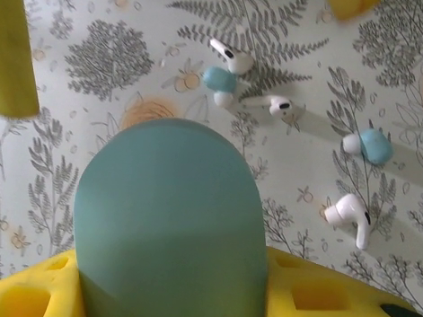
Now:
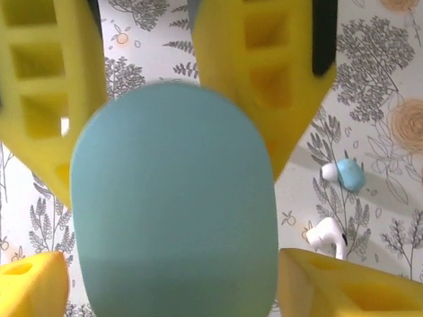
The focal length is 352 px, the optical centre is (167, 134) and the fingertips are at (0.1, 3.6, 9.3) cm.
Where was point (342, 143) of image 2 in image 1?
[367, 111]
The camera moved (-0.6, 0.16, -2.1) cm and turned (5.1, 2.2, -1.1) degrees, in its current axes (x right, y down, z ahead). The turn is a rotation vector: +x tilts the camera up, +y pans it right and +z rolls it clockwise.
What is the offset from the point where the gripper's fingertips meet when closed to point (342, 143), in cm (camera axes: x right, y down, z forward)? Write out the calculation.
Match in image 1: (367, 111)
Lens distortion: small
With the camera's turn undone = (367, 111) rotated by (-5.1, -2.2, 1.1) degrees = (349, 146)
Shift in x = 349 - 342 = 7 px, too small to triangulate
Depth by eye ~ 24.6 cm
Right of the camera = (x - centre x) * depth / focal length = (342 - 167) * 24.6 / 352 = 12.2 cm
Down from the camera = (y - centre y) * depth / focal length = (143 - 134) * 24.6 / 352 = 0.6 cm
Offset = (right, down, depth) - fingertips = (12.2, 0.6, 24.6) - (0.1, 3.6, 9.3) = (12.1, -3.0, 15.3) cm
Between the fingers? no
